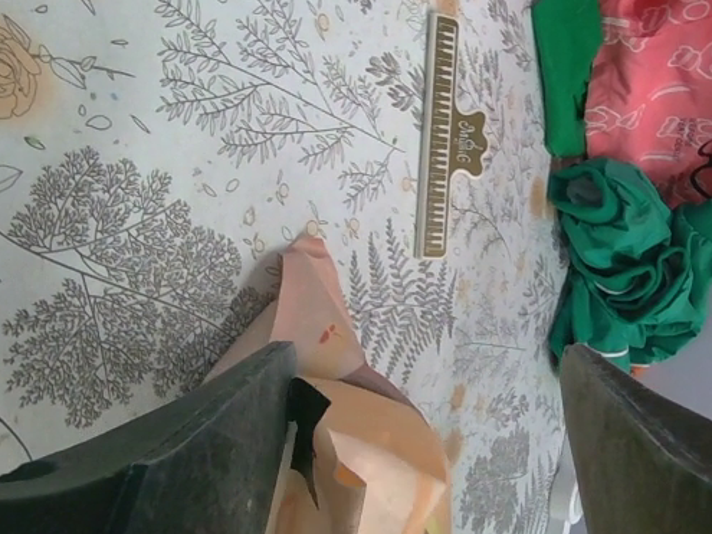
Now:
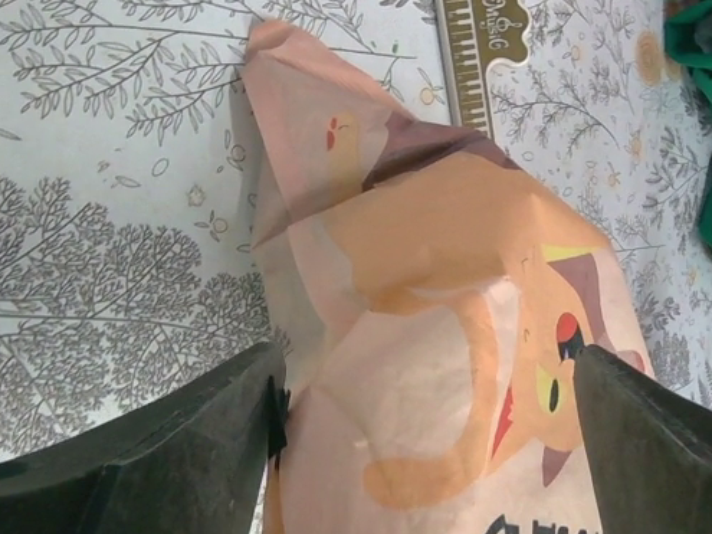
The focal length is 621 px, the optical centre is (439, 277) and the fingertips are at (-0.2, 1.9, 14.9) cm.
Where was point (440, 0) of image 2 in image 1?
[429, 114]
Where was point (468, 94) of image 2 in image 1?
[435, 190]
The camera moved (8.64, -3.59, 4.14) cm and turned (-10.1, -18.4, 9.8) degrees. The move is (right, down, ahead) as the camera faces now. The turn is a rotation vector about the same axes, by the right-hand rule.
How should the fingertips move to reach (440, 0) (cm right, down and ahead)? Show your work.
Same point in image 1: (429, 114)
Lens distortion: small
Without the rotation = (429, 114) rotated by (10.1, 18.4, -9.8) degrees = (599, -34)
Shift in x = 599 − 440 = 159 px
Pixels from centre = 599 − 439 = 160 px
Depth = (focal length × move right − pixels from centre × move ahead) / shift = (621 × 8.64 − 160 × 4.14) / 159 = (5365.44 − 662.4) / 159 = 4703.04 / 159 = 29.6 cm
Right of the camera = (x − centre x) × depth / focal length = (440 − 439) × 29.6 / 621 = 0.0 cm
Down from the camera = (y − centre y) × depth / focal length = (0 − 277) × 29.6 / 621 = -13.2 cm
From the fingertips = (right, down, depth) − fingertips = (0.0, -13.2, 29.6) − (-0.2, 1.9, 14.9) = (0.2, -15.1, 14.7) cm
Between the fingers? no
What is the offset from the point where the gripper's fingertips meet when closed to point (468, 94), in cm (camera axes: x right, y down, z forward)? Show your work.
Same point in image 1: (435, 190)
Lens distortion: small
Without the rotation = (435, 190) rotated by (10.1, 18.4, -9.8) degrees = (618, 51)
Shift in x = 618 − 468 = 150 px
Pixels from centre = 618 − 439 = 179 px
Depth = (focal length × move right − pixels from centre × move ahead) / shift = (621 × 8.64 − 179 × 4.14) / 150 = (5365.44 − 741.06) / 150 = 4624.38 / 150 = 30.8 cm
Right of the camera = (x − centre x) × depth / focal length = (468 − 439) × 30.8 / 621 = 1.4 cm
Down from the camera = (y − centre y) × depth / focal length = (94 − 277) × 30.8 / 621 = -9.1 cm
From the fingertips = (right, down, depth) − fingertips = (1.4, -9.1, 30.8) − (-0.2, 1.9, 14.9) = (1.6, -11.0, 15.9) cm
Between the fingers? no
